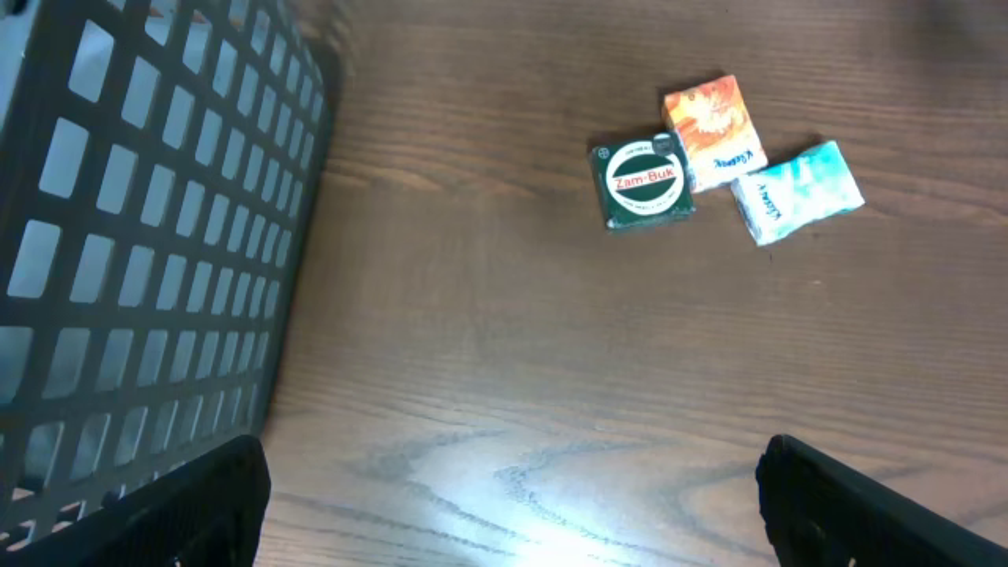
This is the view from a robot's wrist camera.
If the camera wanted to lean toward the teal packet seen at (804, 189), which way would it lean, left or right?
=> right
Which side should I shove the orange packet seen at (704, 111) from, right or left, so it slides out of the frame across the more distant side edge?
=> right
